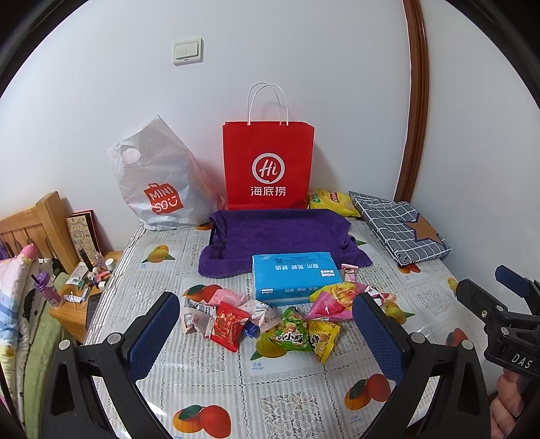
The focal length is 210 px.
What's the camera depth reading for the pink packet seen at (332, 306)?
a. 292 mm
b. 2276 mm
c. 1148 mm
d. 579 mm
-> a
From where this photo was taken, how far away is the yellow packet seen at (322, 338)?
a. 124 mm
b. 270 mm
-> b
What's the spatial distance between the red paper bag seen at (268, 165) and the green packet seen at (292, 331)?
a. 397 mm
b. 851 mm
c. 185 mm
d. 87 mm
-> a
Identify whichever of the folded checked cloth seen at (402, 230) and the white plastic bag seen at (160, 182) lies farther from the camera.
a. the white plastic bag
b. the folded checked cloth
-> b
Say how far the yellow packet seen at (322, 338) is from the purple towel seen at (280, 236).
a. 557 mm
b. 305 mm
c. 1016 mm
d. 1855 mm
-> b
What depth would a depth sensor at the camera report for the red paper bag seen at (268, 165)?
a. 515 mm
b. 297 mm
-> a
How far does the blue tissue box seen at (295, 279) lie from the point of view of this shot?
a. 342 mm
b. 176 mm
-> a
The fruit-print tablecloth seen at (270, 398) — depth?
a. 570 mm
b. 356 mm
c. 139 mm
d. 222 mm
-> d
